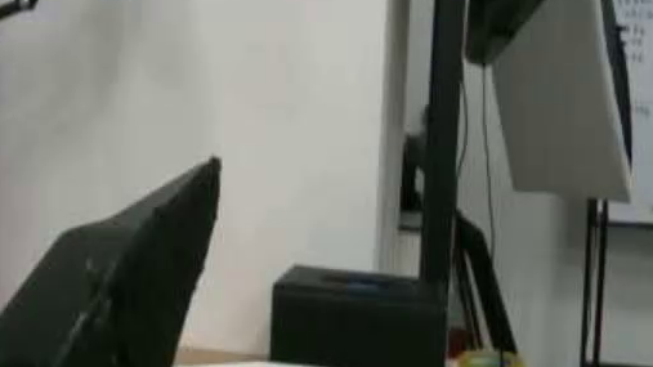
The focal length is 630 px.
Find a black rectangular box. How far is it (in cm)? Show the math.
Pixel: (369, 323)
Edge pixels: (271, 322), (446, 344)
Size in the image = √((446 − 271)² + (344 − 322)²) = 176 px
Physical size ≈ 20.0 cm
Depth = focal length × physical size / size in the image = 630 × 20.0 / 176 = 71.6 cm
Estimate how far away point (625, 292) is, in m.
3.014
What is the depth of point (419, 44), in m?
2.874
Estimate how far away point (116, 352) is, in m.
0.089
